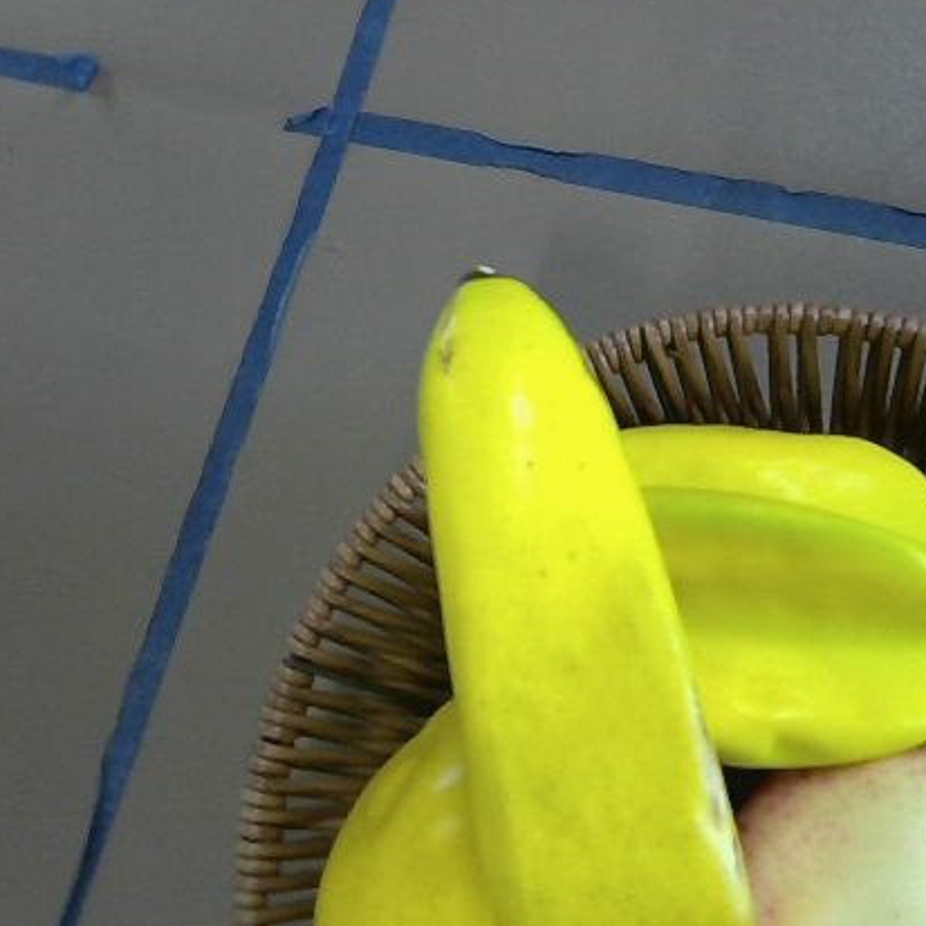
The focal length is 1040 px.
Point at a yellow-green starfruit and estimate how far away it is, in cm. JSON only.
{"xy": [812, 577], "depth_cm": 19.0}
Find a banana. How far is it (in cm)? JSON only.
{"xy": [563, 622], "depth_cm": 15.3}
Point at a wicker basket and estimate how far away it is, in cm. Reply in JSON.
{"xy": [835, 364], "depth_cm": 23.1}
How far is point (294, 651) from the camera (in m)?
0.231
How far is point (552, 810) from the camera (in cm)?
14.8
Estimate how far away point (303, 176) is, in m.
0.309
